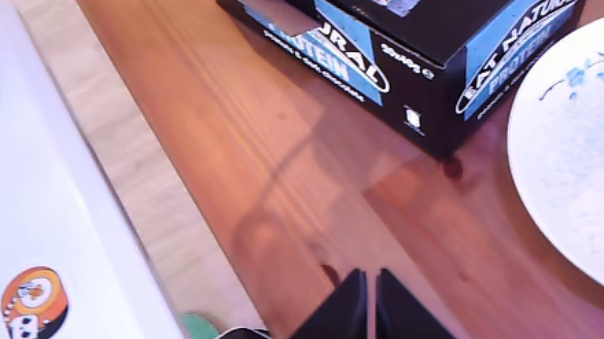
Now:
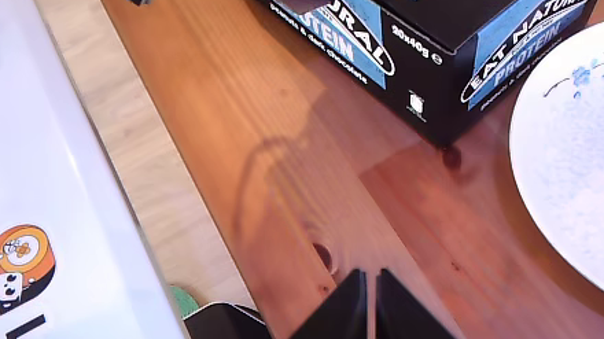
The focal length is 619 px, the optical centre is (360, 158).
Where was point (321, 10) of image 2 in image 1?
[313, 33]
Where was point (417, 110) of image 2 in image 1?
[415, 124]
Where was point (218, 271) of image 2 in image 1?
[235, 296]
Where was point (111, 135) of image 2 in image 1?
[122, 169]
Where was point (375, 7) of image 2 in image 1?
[364, 28]
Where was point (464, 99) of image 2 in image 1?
[460, 110]
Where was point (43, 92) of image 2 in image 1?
[47, 134]
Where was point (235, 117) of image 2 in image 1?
[236, 144]
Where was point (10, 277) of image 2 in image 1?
[25, 320]
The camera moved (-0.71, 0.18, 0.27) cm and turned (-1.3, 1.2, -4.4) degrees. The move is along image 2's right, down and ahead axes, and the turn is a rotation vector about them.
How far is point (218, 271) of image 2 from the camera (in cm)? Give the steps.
In image 1: (235, 296)
Lens distortion: small
Without the rotation = (235, 296) rotated by (1.3, -1.2, 4.4) degrees = (212, 271)
Shift in x = 212 - 218 = -6 px, too small to triangulate
Estimated depth: about 110.7 cm
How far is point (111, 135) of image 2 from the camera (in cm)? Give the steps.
In image 1: (122, 169)
Lens distortion: small
Without the rotation = (122, 169) rotated by (1.3, -1.2, 4.4) degrees = (107, 136)
Shift in x = 107 - 111 = -4 px, too small to triangulate
Estimated depth: about 127.5 cm
